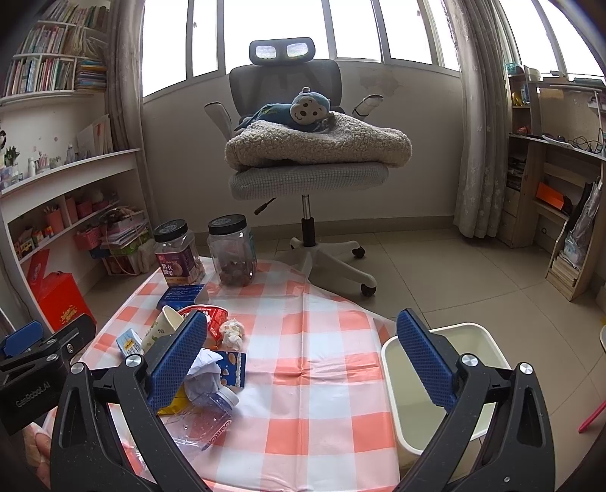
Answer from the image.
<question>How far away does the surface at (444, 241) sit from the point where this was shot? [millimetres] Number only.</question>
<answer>1237</answer>
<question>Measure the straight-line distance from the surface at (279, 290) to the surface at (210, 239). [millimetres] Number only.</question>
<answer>200</answer>
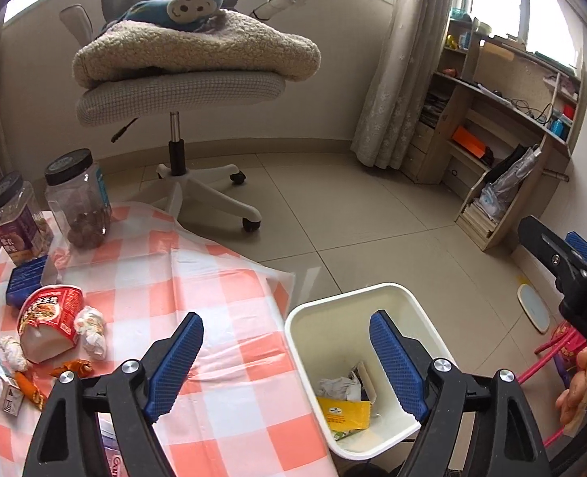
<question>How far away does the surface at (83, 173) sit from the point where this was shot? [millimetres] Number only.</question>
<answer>276</answer>
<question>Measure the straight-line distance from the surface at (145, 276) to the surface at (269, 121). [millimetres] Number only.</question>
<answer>1136</answer>
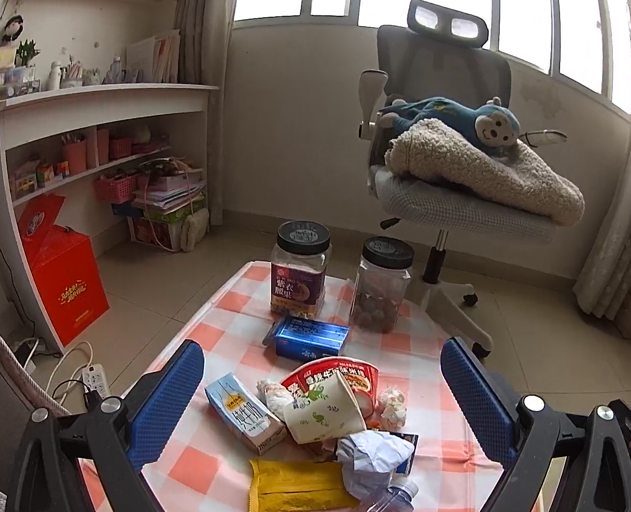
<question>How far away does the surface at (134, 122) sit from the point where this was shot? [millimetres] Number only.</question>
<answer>1066</answer>
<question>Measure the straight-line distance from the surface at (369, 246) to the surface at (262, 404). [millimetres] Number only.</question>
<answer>318</answer>
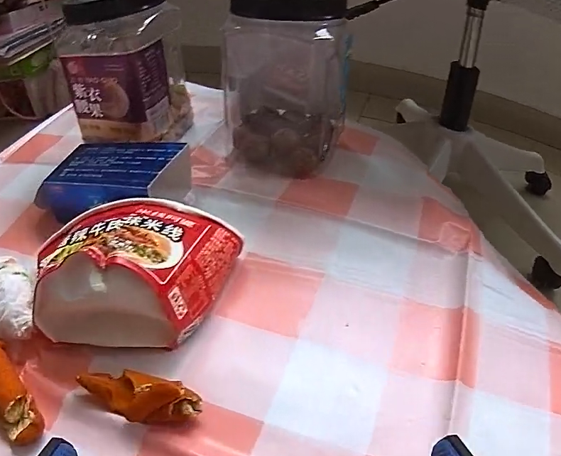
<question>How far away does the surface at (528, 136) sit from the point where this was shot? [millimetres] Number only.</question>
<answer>1099</answer>
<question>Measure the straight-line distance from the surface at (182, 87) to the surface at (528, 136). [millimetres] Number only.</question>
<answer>1055</answer>
